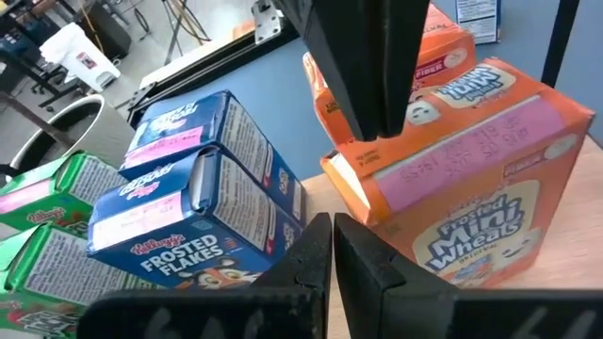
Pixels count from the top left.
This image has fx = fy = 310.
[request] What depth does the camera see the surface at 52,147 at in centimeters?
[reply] 37.3 cm.
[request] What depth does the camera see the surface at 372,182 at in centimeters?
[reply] 9.4 cm.
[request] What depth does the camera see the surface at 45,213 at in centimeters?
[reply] 21.0 cm.
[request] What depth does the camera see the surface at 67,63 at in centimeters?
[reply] 319.7 cm.
